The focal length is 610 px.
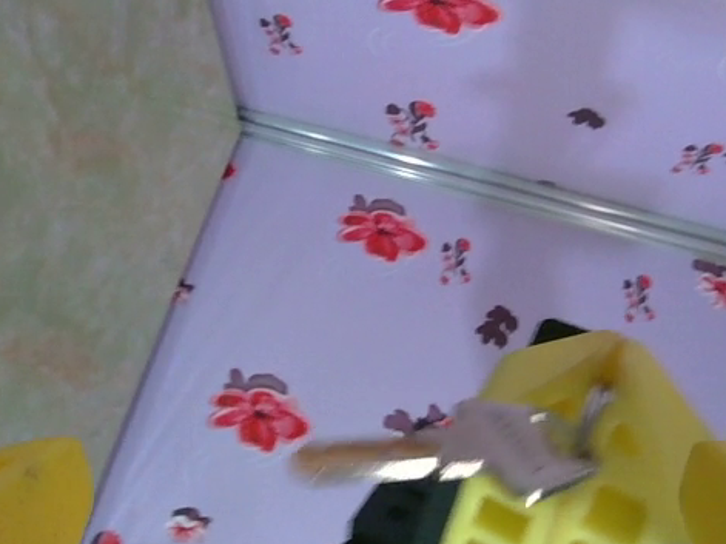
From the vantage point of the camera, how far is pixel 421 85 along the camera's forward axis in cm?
68.0

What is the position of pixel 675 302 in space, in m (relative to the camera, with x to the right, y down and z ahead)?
(0.415, 0.041, 0.792)

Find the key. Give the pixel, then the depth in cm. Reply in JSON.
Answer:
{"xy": [501, 446], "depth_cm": 12.1}

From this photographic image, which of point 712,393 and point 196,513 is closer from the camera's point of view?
point 196,513

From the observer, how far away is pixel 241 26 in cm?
66.1

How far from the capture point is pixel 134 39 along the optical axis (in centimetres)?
46.6

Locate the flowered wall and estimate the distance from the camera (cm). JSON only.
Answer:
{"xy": [532, 228], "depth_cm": 81.4}

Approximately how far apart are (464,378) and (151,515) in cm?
39.0

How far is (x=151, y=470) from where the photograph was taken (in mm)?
700

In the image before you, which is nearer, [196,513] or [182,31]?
[182,31]

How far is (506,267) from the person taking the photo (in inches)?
31.39

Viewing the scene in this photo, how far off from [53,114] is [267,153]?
44.7 cm

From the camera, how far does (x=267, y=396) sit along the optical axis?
0.73 meters

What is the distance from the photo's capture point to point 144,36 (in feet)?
1.57

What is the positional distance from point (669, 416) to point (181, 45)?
541 millimetres

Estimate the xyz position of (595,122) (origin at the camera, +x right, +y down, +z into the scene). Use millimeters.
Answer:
(261, -167, 662)

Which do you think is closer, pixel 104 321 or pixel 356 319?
pixel 104 321

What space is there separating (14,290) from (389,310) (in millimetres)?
453

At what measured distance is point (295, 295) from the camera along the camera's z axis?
0.77 meters
